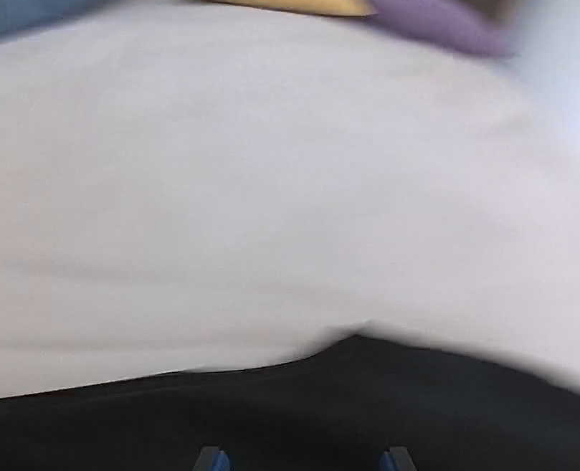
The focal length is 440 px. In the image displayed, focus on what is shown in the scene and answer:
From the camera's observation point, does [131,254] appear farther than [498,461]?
Yes

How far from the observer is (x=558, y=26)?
1.68 metres

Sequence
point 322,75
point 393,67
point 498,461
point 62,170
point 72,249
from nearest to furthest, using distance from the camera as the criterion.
point 498,461 < point 72,249 < point 62,170 < point 322,75 < point 393,67

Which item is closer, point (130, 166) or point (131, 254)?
point (131, 254)

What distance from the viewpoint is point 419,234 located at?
33.8cm

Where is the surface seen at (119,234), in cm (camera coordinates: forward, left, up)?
(27.4, 11.0, 0.4)

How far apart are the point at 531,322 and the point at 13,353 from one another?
0.34 metres

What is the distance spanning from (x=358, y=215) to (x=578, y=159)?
0.52m

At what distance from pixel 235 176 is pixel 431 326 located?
0.19 m

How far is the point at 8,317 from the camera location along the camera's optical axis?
8.16 inches

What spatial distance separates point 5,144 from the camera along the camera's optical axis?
0.34 meters

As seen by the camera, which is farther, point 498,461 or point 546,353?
point 546,353

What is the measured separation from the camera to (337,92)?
0.55 m

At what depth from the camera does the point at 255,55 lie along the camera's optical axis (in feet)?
2.01

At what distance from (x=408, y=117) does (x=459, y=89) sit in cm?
26.6

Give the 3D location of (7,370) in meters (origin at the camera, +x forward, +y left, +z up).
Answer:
(0.183, 0.144, -0.059)

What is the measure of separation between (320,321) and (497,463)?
0.411ft

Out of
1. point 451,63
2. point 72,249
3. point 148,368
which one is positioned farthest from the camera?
point 451,63

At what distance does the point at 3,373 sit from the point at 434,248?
0.30m

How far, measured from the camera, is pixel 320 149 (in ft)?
1.35

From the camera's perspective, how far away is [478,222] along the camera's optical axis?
0.38 metres

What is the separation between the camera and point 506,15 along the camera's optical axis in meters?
1.96

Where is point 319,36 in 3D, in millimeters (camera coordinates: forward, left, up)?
(795, -51, 389)
